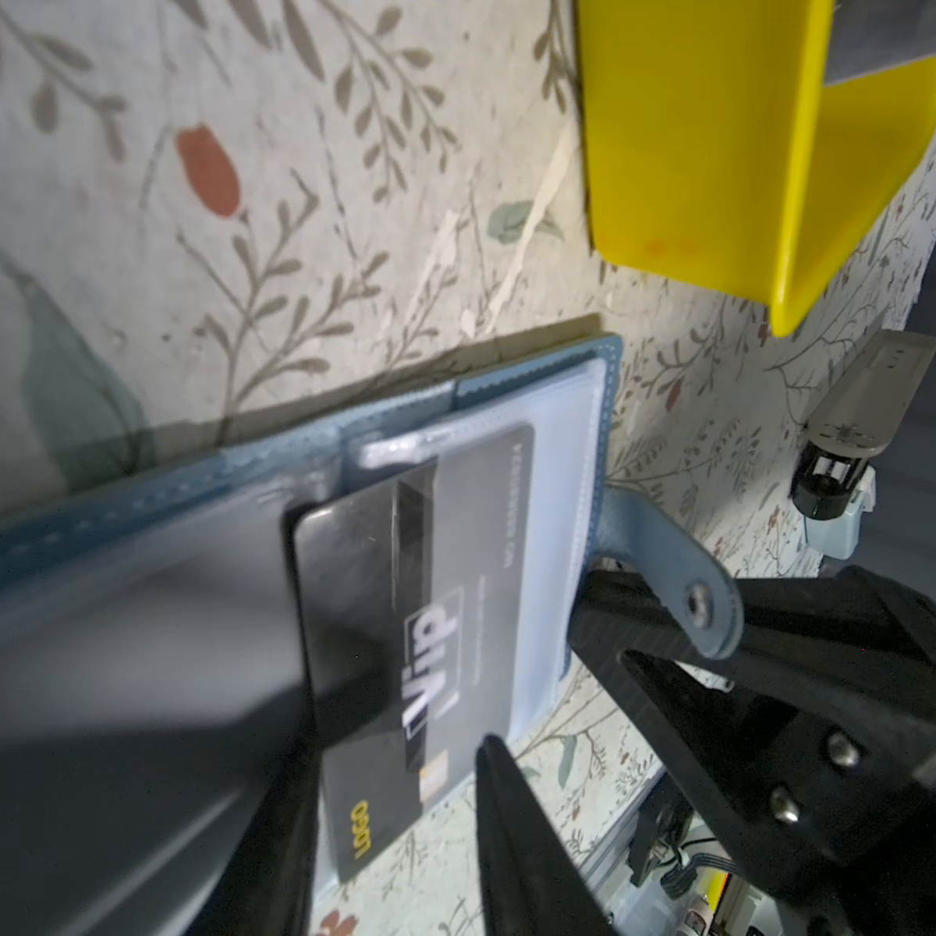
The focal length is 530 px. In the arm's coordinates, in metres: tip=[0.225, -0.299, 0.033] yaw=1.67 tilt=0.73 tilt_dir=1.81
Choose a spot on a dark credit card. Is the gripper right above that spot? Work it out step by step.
Dark credit card: pixel (412, 551)
Spot straight below the gripper: (365, 738)
Gap right in the picture ≈ 0.011 m
Gap up in the picture ≈ 0.034 m
Picture right, in the arm's axes = (cos(yaw), sin(yaw)) = (cos(1.67), sin(1.67)) = (-0.099, 0.995)
Picture up, in the arm's axes = (-sin(yaw), cos(yaw)) = (-0.995, -0.099)
Move = gap right × picture right + gap up × picture up = 0.011 × (-0.099, 0.995) + 0.034 × (-0.995, -0.099) = (-0.035, 0.008) m
Goal = tip + move = (0.225, -0.299) + (-0.035, 0.008) = (0.190, -0.291) m
Distance to move = √((-0.035)² + 0.008²) = 0.036 m
Lined up (within 0.02 m)? 0.036 ≥ 0.02, so no
